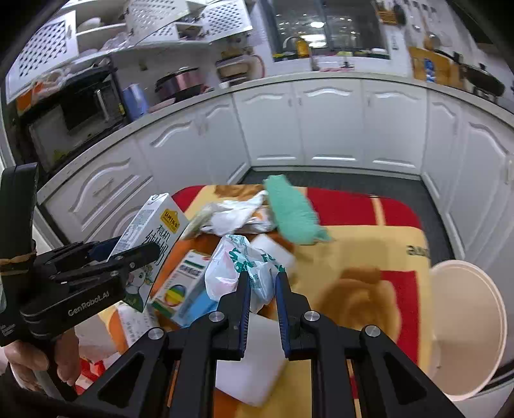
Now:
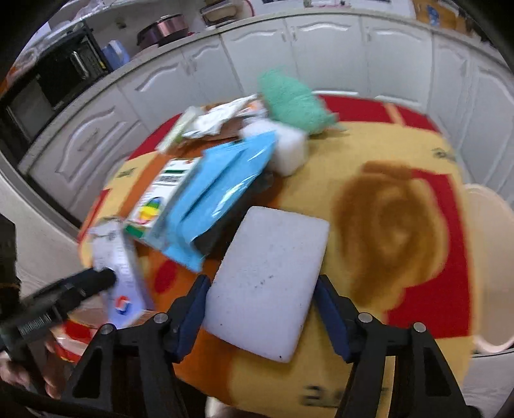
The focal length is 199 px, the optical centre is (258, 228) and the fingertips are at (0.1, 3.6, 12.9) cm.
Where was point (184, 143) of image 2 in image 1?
[201, 234]
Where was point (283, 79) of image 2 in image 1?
[285, 190]
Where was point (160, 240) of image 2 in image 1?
[183, 320]
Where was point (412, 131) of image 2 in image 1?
[390, 231]
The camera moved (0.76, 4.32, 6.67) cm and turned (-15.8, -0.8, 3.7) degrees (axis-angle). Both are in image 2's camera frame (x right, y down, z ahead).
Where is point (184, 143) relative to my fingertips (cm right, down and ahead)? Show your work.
Same point in image 1: (201, 234)
Lens distortion: too large to triangulate
Estimated depth ≈ 23.3 cm
Right of the camera ≈ -9.7 cm
Down from the camera ≈ -11.1 cm
Offset = (right, down, depth) − fingertips = (-9.7, -11.1, 23.3) − (0.1, 3.6, 12.9) = (-9.8, -14.7, 10.4) cm
Between the fingers? no
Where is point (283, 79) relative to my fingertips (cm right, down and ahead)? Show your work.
Same point in image 1: (285, 190)
Lens distortion: too large to triangulate
Estimated depth ≈ 18.2 cm
Right of the camera ≈ 2.9 cm
Down from the camera ≈ -17.2 cm
Offset = (right, down, depth) − fingertips = (2.9, -17.2, 18.2) − (0.1, 3.6, 12.9) = (2.8, -20.8, 5.3) cm
Between the fingers? no
